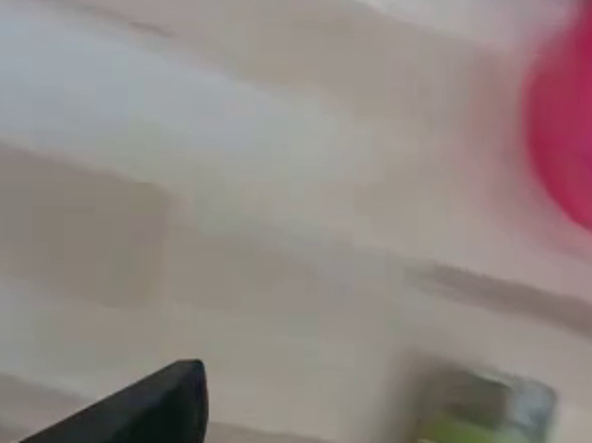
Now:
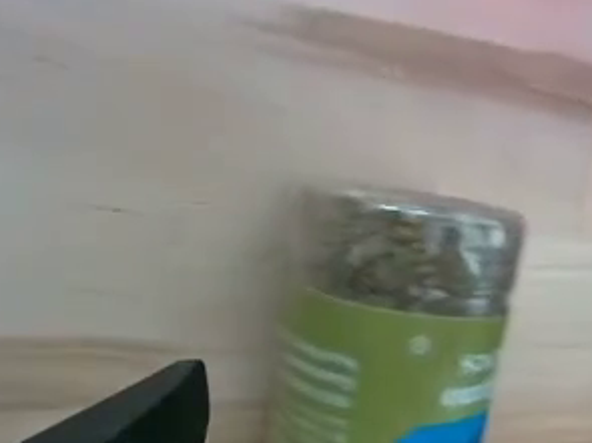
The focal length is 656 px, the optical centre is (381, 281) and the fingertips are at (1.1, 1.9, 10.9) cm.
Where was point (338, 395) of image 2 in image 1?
out of view
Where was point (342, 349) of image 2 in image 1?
out of view
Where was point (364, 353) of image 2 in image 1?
out of view
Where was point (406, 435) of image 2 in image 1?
out of view
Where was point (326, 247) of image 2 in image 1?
[458, 397]
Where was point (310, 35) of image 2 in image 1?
[441, 279]
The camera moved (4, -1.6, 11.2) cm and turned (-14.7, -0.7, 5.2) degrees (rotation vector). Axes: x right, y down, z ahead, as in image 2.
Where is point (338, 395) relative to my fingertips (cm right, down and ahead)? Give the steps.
Match in image 1: out of view, so can't triangulate
Estimated depth ~ 12.0 cm
Right of the camera = (x - centre x) * depth / focal length = (338 - 381) * 12.0 / 656 = -0.8 cm
Down from the camera = (y - centre y) * depth / focal length = (395 - 281) * 12.0 / 656 = 2.1 cm
From the fingertips = (right, down, depth) - fingertips = (-0.8, 2.1, 12.0) - (1.1, 1.9, 10.9) = (-1.9, 0.2, 1.1) cm
If I closed now, would that point be between the fingertips? maybe
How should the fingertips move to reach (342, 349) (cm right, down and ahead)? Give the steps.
Match in image 1: out of view, so can't triangulate
Estimated depth ~ 11.9 cm
Right of the camera = (x - centre x) * depth / focal length = (342 - 381) * 11.9 / 656 = -0.7 cm
Down from the camera = (y - centre y) * depth / focal length = (349 - 281) * 11.9 / 656 = 1.2 cm
From the fingertips = (right, down, depth) - fingertips = (-0.7, 1.2, 11.9) - (1.1, 1.9, 10.9) = (-1.8, -0.7, 1.0) cm
If I closed now, would that point be between the fingertips? maybe
